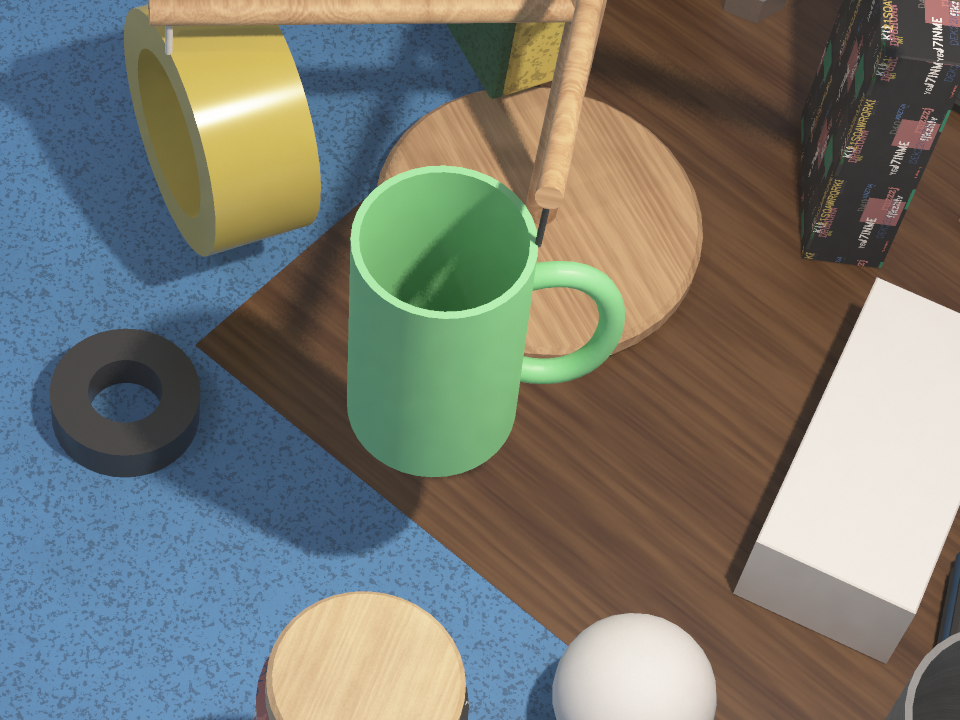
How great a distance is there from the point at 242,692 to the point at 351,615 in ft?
0.491

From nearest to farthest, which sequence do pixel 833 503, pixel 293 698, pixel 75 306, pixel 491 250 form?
pixel 293 698
pixel 491 250
pixel 833 503
pixel 75 306

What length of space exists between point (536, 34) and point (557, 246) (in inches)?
3.88

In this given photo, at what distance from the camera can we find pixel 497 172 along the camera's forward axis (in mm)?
1124

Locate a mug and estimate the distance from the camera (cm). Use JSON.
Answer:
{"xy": [453, 361], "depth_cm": 85.5}

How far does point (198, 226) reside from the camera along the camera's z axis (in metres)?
1.029

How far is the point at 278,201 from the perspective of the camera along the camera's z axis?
1006 millimetres

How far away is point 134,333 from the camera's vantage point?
3.435 ft

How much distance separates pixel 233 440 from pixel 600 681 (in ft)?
0.695

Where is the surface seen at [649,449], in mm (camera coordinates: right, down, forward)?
(76, 40, 1067)

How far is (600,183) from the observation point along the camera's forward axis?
1127 mm

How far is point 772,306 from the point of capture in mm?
1117

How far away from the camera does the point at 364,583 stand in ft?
3.329

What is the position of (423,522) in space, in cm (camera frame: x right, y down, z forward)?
(-2.5, 7.1, 103.4)

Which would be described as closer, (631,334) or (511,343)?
(511,343)

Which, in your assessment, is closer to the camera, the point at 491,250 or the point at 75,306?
the point at 491,250

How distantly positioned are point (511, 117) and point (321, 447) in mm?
201

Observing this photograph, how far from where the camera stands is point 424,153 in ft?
3.691
